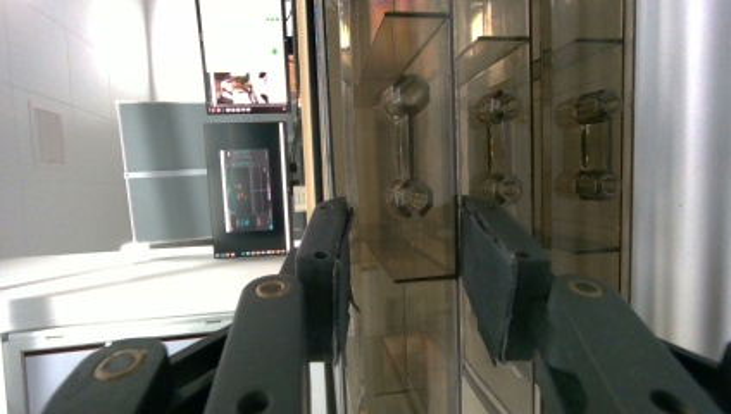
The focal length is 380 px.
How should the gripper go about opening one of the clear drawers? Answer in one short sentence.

Grip its handle firmly and pull it slowly straight out.

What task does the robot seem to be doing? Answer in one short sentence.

It seems to be opening or closing a clear drawer.

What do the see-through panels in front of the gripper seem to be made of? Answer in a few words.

Clear, tinted plastic, probably acrylic.

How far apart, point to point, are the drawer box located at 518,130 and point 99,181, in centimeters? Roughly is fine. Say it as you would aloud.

Three hundred forty-seven centimetres

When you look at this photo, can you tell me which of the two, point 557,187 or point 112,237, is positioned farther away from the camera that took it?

Point 112,237

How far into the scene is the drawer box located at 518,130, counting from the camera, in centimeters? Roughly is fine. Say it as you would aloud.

Twelve centimetres

